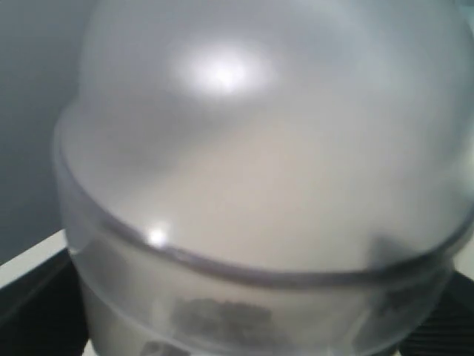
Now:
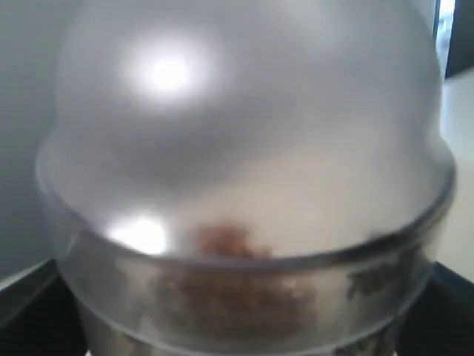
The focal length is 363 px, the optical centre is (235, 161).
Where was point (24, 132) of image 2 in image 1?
out of view
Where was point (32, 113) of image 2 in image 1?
out of view
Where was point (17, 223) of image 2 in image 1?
out of view
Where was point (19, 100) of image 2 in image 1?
out of view
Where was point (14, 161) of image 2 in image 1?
out of view
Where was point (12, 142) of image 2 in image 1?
out of view
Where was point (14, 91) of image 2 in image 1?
out of view
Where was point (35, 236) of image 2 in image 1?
out of view
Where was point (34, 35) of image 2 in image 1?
out of view
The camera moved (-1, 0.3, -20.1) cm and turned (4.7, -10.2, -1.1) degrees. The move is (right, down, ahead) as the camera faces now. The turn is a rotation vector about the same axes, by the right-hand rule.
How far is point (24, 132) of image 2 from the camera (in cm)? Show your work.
Match in image 1: out of view, so can't triangulate
Estimated depth ≈ 70.6 cm
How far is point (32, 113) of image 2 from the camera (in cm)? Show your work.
Match in image 1: out of view, so can't triangulate
Estimated depth ≈ 70.7 cm
